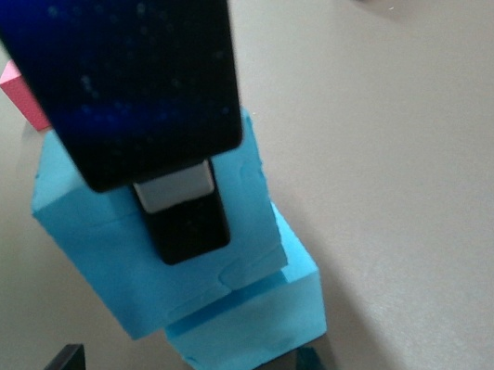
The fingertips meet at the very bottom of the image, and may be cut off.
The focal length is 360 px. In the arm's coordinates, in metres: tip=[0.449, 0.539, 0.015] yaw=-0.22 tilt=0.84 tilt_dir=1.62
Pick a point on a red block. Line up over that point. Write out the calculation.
Red block: at (12, 82)
Going straight down, the gripper lands at: (194, 354)
Offset right in the image ≈ -0.188 m
Offset up in the image ≈ 0.279 m
Image right, in the arm's axes = (cos(yaw), sin(yaw)) = (cos(-0.22), sin(-0.22)) = (0.976, -0.218)
Image up, in the arm's axes = (-sin(yaw), cos(yaw)) = (0.218, 0.976)
Move = offset right * image right + offset up * image up = -0.188 * (0.976, -0.218) + 0.279 * (0.218, 0.976) = (-0.123, 0.313) m
Target = tip + move = (0.449, 0.539) + (-0.123, 0.313) = (0.326, 0.852) m
Length of the move = sqrt((-0.123)^2 + 0.313^2) = 0.336 m
Lined up before the move (within 0.02 m)? 0.336 >= 0.02, so no
